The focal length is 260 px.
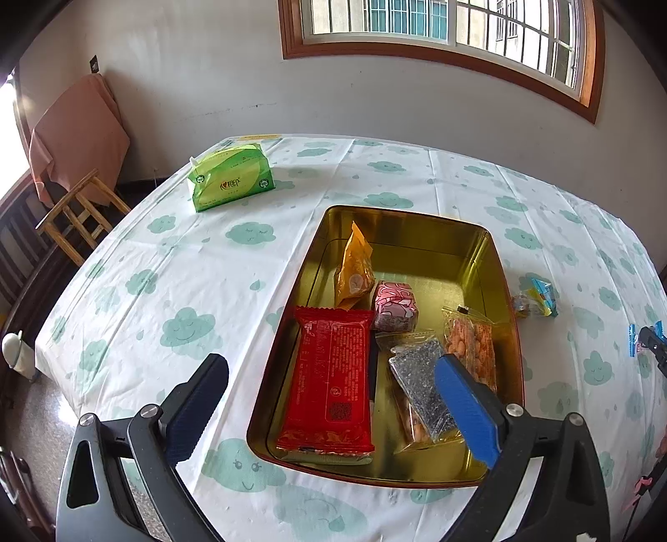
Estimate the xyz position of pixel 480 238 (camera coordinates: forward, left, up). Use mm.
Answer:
(239, -159, 48)

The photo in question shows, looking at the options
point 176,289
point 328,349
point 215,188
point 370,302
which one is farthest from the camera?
point 215,188

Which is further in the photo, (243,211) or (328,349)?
(243,211)

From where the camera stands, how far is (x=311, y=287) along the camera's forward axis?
24.1 centimetres

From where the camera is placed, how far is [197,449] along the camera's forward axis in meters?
0.156

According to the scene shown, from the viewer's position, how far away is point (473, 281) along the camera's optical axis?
251mm

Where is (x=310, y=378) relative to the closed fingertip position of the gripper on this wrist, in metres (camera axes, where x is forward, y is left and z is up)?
(0.035, 0.014, -0.030)

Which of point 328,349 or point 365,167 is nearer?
point 328,349

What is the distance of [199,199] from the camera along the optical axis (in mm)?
343

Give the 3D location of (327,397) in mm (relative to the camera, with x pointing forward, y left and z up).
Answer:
(158, 3, -75)

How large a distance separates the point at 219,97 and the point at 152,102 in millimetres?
645

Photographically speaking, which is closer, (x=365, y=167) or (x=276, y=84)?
(x=365, y=167)

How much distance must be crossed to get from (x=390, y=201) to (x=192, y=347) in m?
0.313

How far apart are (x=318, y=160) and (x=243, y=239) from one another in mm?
245

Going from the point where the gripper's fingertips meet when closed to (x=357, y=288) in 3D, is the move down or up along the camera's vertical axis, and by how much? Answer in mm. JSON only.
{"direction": "up", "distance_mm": 30}

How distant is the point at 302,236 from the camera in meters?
0.307

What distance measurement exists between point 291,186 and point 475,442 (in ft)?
1.313

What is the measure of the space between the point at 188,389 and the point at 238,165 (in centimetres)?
35.7

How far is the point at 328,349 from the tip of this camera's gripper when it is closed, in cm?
4.9

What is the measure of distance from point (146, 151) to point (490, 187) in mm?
2246

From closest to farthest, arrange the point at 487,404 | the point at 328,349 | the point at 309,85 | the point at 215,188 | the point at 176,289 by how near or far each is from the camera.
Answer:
the point at 487,404, the point at 328,349, the point at 176,289, the point at 215,188, the point at 309,85

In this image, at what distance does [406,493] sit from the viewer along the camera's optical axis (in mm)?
133

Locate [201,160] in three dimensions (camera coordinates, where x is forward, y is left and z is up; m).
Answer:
(0.352, 0.216, 0.204)

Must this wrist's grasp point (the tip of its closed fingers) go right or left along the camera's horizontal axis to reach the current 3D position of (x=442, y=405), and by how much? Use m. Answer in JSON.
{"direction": "right", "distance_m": 0.066}

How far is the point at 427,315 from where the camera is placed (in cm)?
23.0

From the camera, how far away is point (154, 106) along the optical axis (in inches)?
45.16

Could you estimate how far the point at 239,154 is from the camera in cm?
34.5
